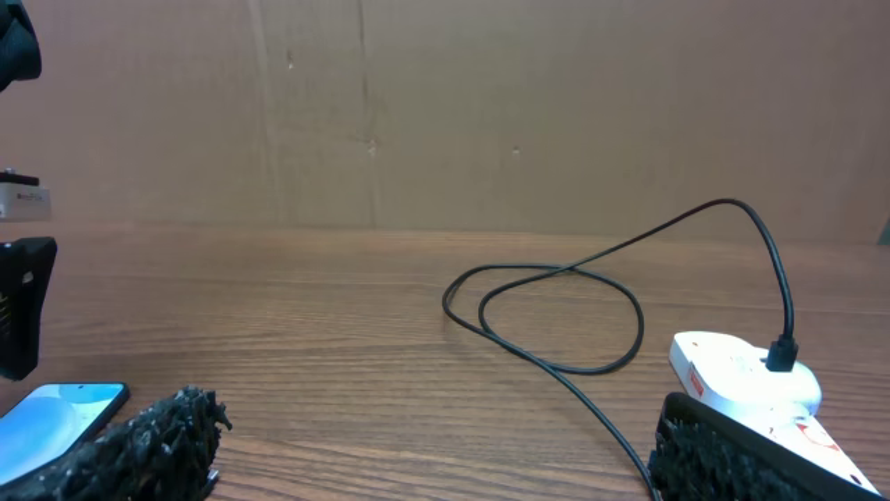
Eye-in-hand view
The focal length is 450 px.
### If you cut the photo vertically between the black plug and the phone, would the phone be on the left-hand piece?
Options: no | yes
yes

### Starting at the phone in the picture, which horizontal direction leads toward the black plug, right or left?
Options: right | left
right

